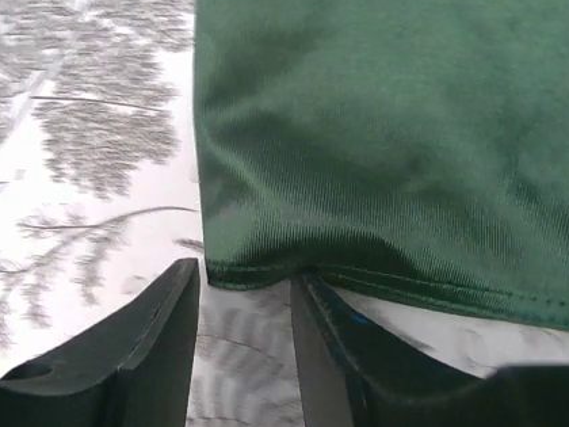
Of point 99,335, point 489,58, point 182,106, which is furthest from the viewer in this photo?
point 182,106

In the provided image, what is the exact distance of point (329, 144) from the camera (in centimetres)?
14.3

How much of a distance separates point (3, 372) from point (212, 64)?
0.449 feet

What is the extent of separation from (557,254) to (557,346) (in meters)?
0.024

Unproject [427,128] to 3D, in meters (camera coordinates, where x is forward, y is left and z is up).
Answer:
(0.136, -0.036, 0.021)

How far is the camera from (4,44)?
16.1 cm

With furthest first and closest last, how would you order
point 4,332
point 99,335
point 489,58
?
point 4,332 > point 489,58 > point 99,335

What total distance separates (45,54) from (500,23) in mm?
129

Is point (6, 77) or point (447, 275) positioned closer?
point (447, 275)

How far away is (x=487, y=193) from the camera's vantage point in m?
0.136

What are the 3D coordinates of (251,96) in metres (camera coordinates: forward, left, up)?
(0.145, 0.009, 0.032)

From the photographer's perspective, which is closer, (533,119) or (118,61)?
(533,119)

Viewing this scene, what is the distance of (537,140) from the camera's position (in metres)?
0.132

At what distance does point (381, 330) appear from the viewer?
0.096 m

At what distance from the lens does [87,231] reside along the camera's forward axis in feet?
0.550

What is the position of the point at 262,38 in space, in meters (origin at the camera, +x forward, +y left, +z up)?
(0.141, 0.006, 0.046)

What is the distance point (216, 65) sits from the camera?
14.5 centimetres

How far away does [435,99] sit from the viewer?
13.4 centimetres

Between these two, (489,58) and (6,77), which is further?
(6,77)

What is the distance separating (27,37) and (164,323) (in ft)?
0.375

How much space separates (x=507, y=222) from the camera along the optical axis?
0.449ft

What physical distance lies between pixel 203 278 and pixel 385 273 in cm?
5.4

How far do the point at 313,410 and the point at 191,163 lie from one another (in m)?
0.084
